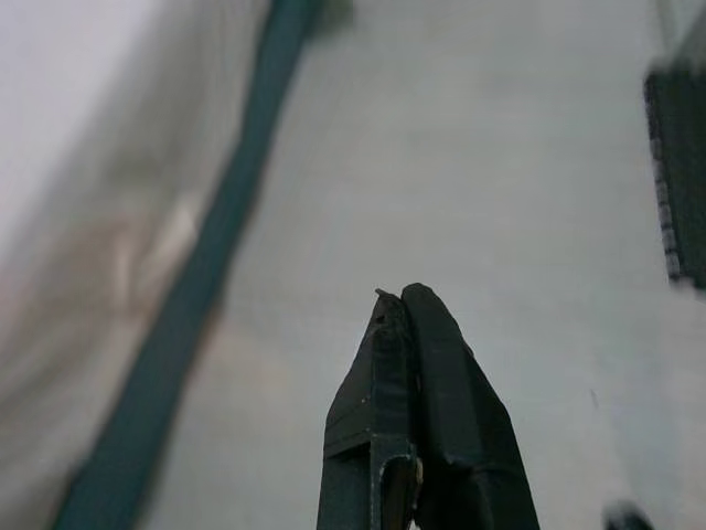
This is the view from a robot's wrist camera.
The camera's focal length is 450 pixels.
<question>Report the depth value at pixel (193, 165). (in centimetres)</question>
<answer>Its depth is about 71.8 cm.</answer>
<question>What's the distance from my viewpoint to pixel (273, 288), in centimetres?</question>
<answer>Approximately 88.6 cm.</answer>
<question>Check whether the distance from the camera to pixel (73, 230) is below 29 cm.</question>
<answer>no</answer>
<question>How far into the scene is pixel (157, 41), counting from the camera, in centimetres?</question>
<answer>Depth: 64.9 cm.</answer>
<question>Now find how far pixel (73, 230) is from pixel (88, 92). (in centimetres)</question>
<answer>Estimated: 18.8 cm.</answer>
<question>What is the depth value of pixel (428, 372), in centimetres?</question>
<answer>I'd say 7.1 cm.</answer>
